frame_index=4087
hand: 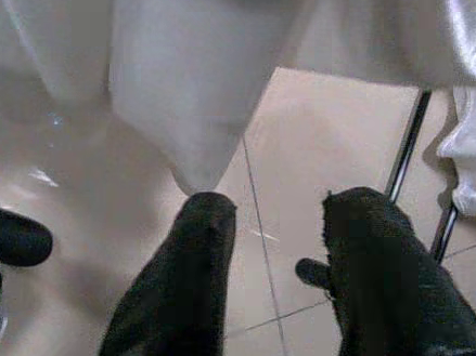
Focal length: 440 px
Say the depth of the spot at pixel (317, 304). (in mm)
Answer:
734
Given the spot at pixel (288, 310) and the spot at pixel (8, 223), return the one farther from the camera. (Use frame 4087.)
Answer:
spot at pixel (288, 310)
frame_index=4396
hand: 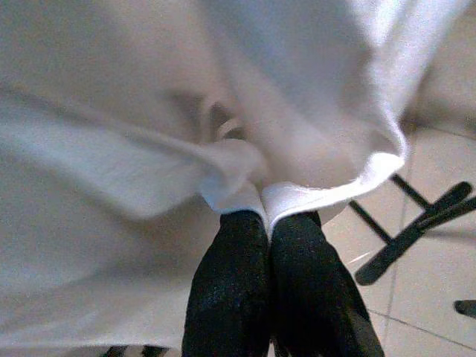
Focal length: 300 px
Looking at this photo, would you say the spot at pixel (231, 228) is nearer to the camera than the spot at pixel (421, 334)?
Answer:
yes
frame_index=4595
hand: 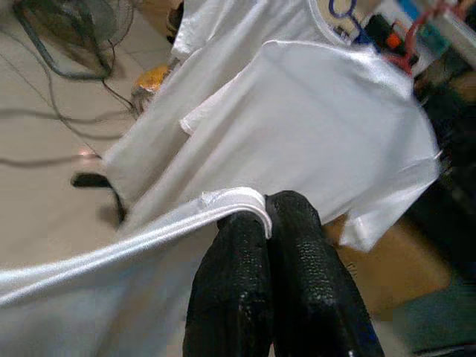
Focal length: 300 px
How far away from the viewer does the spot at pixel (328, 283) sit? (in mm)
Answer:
59
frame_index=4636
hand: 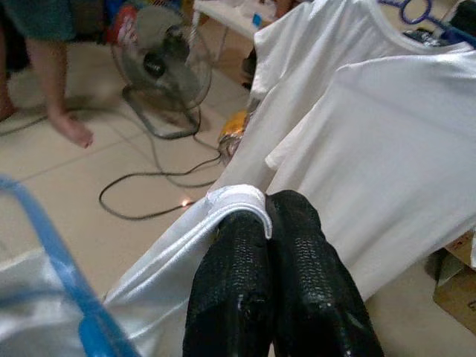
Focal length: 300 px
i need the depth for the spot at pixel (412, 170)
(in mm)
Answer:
467
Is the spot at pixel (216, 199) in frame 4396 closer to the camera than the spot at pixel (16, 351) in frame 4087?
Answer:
yes
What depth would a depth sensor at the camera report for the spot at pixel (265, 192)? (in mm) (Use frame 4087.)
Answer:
706
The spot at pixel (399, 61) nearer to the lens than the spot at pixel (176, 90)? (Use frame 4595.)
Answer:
yes
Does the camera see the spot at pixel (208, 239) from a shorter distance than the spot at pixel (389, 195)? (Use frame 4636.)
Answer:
yes
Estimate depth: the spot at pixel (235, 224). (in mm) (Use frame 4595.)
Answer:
76
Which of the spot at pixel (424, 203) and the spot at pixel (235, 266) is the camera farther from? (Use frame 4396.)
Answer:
spot at pixel (424, 203)
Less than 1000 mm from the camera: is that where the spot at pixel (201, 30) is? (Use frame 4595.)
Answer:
yes
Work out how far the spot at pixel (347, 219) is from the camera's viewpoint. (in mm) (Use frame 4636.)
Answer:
565
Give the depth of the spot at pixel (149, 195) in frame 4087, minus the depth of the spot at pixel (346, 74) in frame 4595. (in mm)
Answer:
201
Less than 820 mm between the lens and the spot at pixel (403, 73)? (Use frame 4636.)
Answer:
yes
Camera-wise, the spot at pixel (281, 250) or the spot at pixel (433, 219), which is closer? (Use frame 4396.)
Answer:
spot at pixel (281, 250)
